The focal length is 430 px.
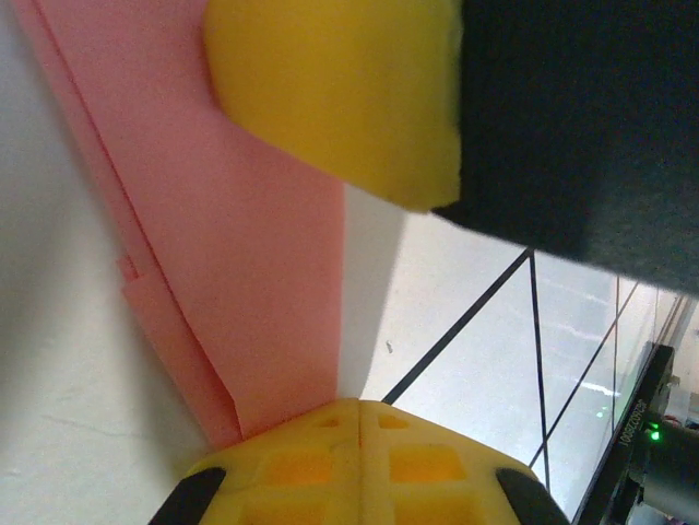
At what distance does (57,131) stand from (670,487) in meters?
0.383

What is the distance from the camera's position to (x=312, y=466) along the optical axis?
0.071 metres

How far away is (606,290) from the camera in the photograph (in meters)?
0.227

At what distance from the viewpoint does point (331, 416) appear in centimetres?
8.2

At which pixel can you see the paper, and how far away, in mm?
[262,273], 74 mm

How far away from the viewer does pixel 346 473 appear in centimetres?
6.3

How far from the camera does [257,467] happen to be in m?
0.065

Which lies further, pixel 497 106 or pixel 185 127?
pixel 185 127

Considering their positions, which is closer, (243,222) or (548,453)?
(243,222)

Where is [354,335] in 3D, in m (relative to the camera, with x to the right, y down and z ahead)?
(0.001, 0.015, 0.094)

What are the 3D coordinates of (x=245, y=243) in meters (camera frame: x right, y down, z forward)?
(-0.017, -0.004, 0.070)

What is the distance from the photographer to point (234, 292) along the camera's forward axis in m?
0.070

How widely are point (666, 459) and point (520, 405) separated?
0.694 ft

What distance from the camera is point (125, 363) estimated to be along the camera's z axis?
0.061 metres

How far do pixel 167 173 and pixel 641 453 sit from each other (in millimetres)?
366

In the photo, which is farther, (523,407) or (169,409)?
(523,407)

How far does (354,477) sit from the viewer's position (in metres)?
0.062
